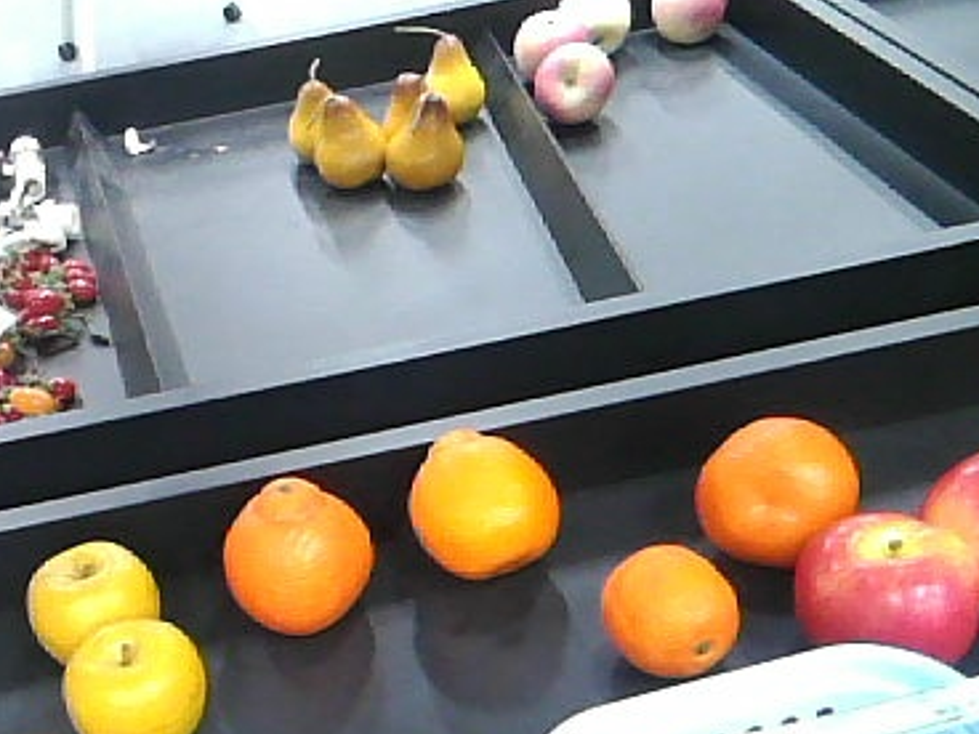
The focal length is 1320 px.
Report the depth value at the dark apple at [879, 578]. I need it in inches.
27.2 inches
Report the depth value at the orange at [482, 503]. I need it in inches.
31.1 inches
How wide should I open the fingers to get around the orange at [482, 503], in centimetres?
9.2 centimetres
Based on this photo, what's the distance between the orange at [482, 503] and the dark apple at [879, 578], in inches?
8.6 inches
